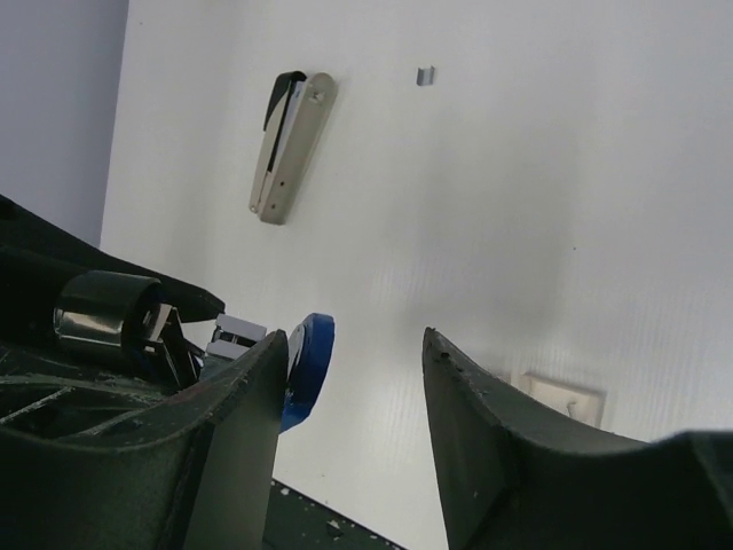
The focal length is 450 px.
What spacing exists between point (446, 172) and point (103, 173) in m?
0.624

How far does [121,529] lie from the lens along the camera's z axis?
51mm

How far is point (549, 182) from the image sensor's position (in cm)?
32.3

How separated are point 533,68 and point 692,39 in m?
0.097

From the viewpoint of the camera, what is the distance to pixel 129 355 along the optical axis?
0.134 metres

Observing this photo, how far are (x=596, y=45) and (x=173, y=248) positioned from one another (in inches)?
20.02

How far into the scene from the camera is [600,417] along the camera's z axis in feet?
0.970

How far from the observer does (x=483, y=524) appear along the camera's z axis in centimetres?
7.6

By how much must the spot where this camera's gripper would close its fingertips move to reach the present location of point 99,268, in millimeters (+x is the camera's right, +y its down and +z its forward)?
(-92, -24, 10)

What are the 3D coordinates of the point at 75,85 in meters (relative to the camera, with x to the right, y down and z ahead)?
(-0.449, -0.298, 0.683)

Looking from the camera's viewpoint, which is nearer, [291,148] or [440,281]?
[440,281]

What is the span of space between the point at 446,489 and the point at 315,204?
369mm

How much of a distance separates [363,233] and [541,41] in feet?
0.677

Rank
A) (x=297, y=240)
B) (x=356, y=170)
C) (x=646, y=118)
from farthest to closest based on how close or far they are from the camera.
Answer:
(x=297, y=240) → (x=356, y=170) → (x=646, y=118)

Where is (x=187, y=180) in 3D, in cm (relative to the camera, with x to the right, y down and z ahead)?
(-22.9, -12.6, 57.2)

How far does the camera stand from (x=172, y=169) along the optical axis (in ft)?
1.946

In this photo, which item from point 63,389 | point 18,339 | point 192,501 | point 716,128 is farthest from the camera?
point 716,128

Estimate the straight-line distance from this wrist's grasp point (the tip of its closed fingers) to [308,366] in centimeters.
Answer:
2.1

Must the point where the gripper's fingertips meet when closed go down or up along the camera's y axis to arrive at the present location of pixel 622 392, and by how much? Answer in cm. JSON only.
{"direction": "down", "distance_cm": 5.4}

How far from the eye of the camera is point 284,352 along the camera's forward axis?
0.441ft

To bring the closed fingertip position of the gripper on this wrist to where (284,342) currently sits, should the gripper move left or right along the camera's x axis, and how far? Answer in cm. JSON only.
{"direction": "left", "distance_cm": 2.1}

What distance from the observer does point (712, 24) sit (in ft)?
0.897

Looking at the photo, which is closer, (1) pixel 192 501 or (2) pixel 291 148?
(1) pixel 192 501

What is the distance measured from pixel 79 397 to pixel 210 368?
4.0 cm

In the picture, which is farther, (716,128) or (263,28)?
(263,28)

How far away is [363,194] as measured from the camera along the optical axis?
16.36 inches

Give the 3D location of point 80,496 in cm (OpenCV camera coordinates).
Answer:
(-2.8, 2.1, 4.3)
